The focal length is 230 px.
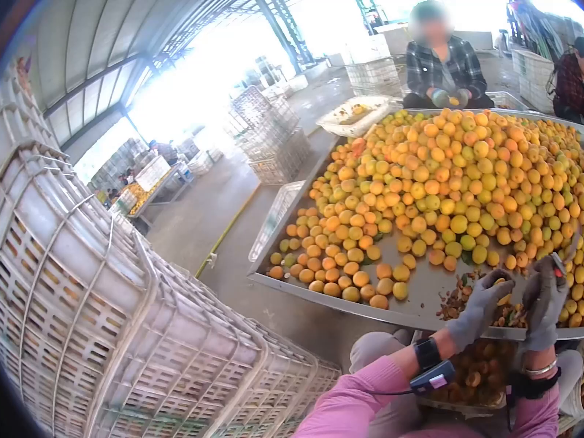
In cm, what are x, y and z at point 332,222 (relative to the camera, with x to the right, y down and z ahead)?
(12.3, 1.1, 68.1)

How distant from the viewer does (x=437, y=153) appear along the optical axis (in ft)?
1.664

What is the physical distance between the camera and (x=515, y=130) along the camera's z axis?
1.161 ft

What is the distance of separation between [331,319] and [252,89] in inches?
67.03

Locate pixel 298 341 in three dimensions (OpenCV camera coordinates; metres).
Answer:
(0.022, 0.555, 0.912)

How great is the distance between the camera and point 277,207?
4.042 feet

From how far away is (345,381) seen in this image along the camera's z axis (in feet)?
0.932

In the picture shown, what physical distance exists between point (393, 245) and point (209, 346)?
0.515 metres

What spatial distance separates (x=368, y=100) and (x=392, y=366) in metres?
1.275

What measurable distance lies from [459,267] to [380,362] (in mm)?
340

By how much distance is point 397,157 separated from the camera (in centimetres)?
62.6

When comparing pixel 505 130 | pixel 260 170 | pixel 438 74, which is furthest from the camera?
pixel 260 170

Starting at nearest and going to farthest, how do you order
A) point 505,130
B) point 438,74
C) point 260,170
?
point 505,130, point 438,74, point 260,170

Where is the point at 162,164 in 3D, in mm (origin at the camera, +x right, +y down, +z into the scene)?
(-1936, -796, 2862)

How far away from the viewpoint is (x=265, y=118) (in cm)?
163.0

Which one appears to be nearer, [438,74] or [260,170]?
[438,74]

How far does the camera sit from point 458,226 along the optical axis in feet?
1.530

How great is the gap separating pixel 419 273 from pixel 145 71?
13.710 meters

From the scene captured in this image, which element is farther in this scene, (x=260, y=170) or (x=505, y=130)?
(x=260, y=170)

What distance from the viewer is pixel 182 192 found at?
130.50 inches

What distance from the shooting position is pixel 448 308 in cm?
38.7

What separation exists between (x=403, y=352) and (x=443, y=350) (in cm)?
6.7
